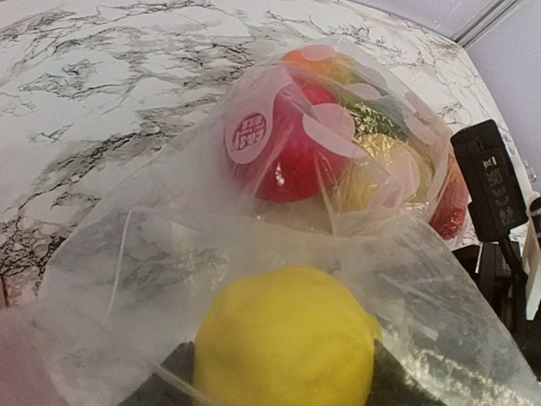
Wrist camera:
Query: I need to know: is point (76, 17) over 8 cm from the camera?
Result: Yes
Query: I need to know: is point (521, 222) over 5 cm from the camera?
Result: Yes
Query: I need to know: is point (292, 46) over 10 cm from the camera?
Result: Yes
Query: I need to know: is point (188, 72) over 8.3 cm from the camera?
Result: Yes
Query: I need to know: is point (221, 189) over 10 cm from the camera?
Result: Yes
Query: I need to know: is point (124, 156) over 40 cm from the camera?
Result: No
